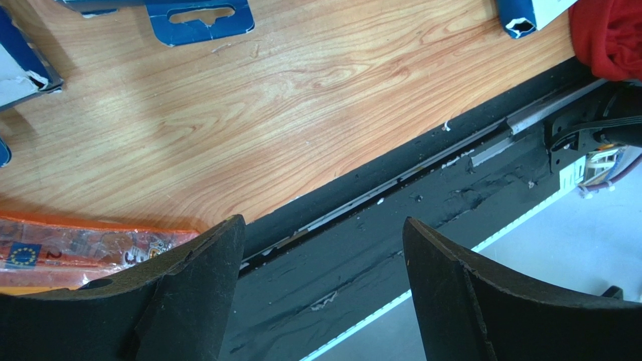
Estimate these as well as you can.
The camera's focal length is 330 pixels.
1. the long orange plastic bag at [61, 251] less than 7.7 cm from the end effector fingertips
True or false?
false
